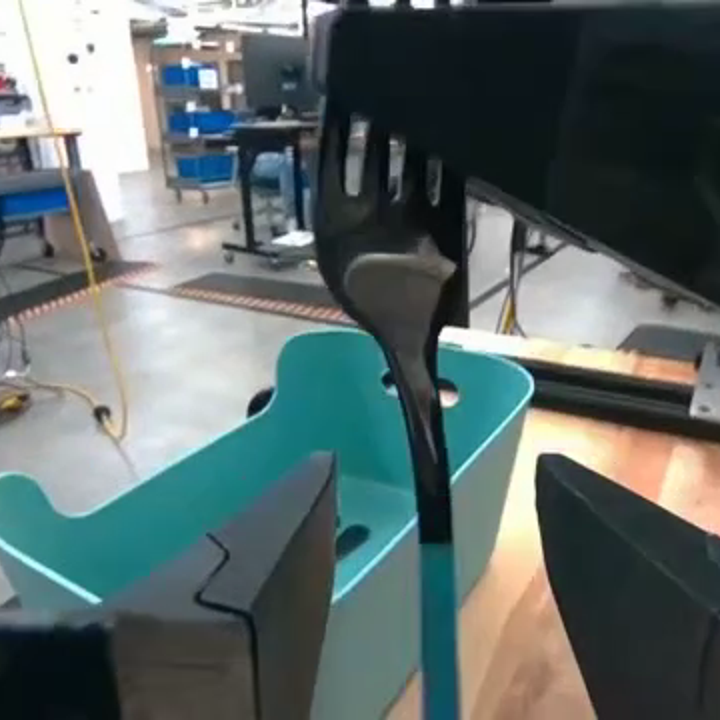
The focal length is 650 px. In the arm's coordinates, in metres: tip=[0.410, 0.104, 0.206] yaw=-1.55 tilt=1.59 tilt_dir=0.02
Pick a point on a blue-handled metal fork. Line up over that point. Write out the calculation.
Blue-handled metal fork: at (403, 343)
Spot straight below the gripper: (439, 479)
Error right in the image ≈ -0.007 m
Error up in the image ≈ 0.013 m
Image right, in the arm's axes = (cos(yaw), sin(yaw)) = (cos(-1.55), sin(-1.55)) = (0.021, -1.000)
Image up, in the arm's axes = (-sin(yaw), cos(yaw)) = (1.000, 0.021)
Move = error right × image right + error up × image up = -0.007 × (0.021, -1.000) + 0.013 × (1.000, 0.021) = (0.013, 0.007) m
New position = tip + move = (0.410, 0.104) + (0.013, 0.007) = (0.423, 0.111) m
Distance to move = √(0.013² + 0.007²) = 0.015 m
Lined up before moving (within 0.02 m)? 0.015 < 0.02, so yes
